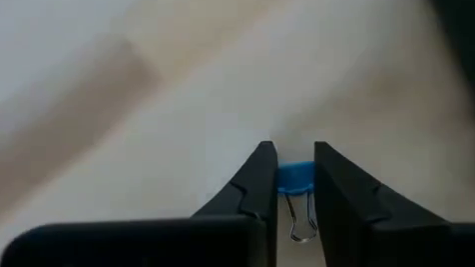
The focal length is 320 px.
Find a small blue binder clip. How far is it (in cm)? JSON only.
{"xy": [294, 172], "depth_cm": 10.2}
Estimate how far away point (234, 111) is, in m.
0.12
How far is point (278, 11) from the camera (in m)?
0.13
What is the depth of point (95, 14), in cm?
13.5
